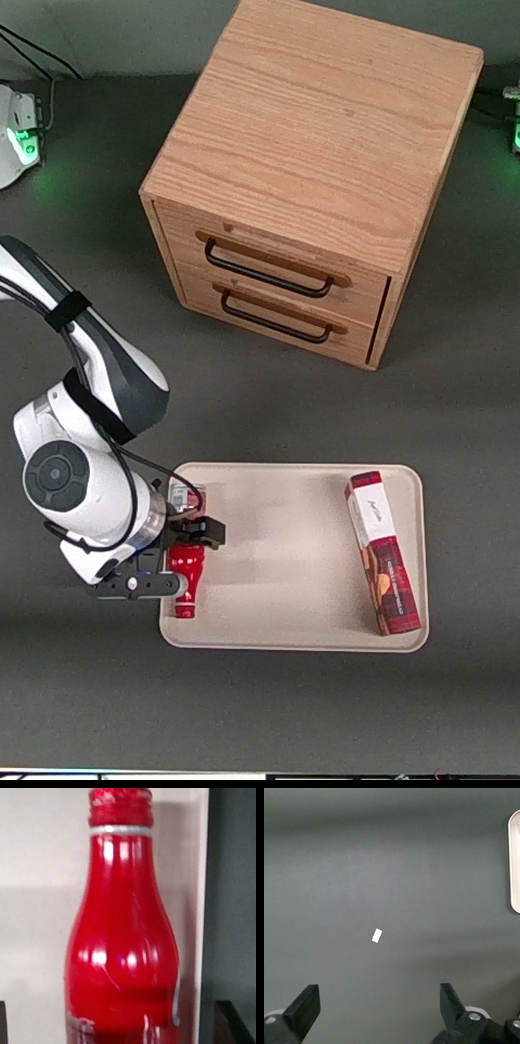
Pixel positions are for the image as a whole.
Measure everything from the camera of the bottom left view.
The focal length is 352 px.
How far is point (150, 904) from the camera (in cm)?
16.1
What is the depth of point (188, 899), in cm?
18.7
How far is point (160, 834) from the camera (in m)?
0.188
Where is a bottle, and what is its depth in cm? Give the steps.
Position in the image: (124, 968)
Opposite edges: (69, 944), (175, 944)
Size in pixels = 175 - 69 = 106 px
Actual size ≈ 4.9 cm
Distance = focal length * actual size / size in pixels = 352 * 4.9 / 106 = 16.3 cm
